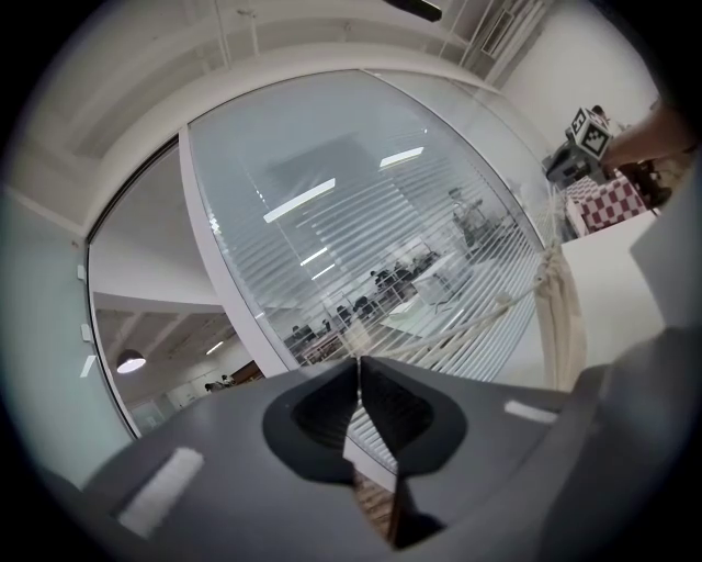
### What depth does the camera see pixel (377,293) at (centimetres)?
40.7 centimeters

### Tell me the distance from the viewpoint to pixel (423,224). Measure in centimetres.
46.3 centimeters

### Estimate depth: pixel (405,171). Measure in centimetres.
49.2 centimeters

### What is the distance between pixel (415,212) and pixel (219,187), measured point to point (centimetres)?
60.6 centimeters

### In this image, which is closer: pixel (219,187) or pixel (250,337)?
pixel (250,337)

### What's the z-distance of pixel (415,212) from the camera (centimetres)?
46.8 centimeters

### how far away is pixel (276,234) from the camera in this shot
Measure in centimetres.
39.5 centimeters

